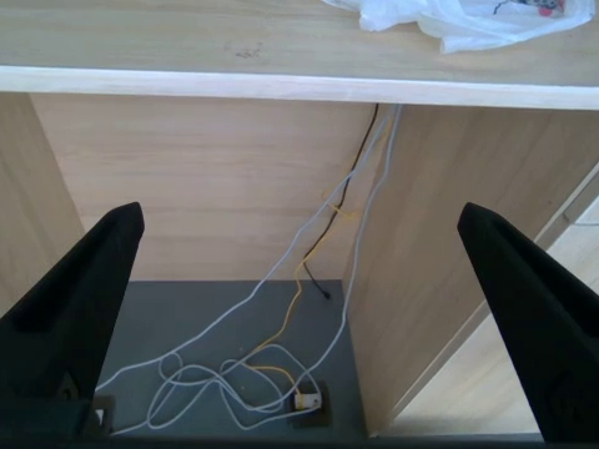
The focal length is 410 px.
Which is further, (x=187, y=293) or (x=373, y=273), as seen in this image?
(x=187, y=293)

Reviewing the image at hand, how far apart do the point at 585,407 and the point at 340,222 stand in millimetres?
1072

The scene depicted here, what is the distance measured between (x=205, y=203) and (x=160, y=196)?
11.2 centimetres

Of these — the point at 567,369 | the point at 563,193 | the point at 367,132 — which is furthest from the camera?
the point at 367,132

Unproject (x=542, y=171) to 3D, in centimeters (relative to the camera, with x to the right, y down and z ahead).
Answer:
(27.3, -5.9, 49.3)

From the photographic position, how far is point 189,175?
99.8 centimetres

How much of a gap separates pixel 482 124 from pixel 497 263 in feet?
1.833

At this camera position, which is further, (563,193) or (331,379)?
(331,379)

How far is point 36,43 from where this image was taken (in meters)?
0.288

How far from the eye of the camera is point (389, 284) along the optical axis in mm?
946

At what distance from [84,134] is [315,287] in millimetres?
780

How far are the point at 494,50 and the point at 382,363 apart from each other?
79.4cm

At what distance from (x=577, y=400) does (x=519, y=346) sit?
2.0cm

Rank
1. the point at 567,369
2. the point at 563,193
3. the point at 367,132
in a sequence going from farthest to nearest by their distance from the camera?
the point at 367,132
the point at 563,193
the point at 567,369

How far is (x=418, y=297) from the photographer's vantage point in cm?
80.6

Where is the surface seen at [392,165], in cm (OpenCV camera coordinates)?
(20.0, -12.7, 92.4)

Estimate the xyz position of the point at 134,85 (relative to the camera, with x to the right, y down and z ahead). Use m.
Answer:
(-0.107, -0.090, 0.270)

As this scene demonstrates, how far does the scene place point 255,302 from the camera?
4.186 feet

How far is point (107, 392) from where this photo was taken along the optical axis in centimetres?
107.1

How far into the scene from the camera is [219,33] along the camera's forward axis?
1.081 ft

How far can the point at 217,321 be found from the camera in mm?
1224

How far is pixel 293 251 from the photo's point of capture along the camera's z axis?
123.2 centimetres
